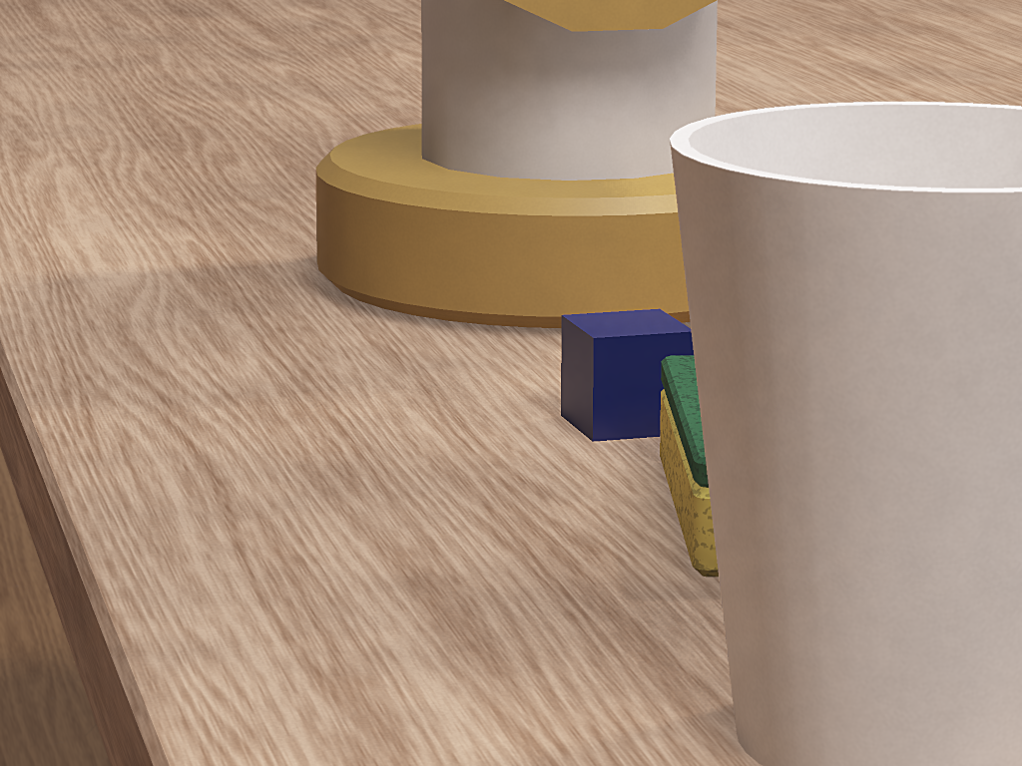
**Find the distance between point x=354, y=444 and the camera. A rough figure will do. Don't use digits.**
Seventy-one centimetres

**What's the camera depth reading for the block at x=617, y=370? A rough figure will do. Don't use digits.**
Seventy-one centimetres

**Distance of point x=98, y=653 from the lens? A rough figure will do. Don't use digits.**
Fifty-nine centimetres

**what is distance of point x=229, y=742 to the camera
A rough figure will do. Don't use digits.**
Fifty-two centimetres

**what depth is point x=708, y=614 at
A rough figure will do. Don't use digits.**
Fifty-nine centimetres

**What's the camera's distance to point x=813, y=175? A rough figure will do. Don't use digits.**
Fifty-four centimetres

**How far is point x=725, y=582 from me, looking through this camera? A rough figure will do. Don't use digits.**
Fifty-one centimetres

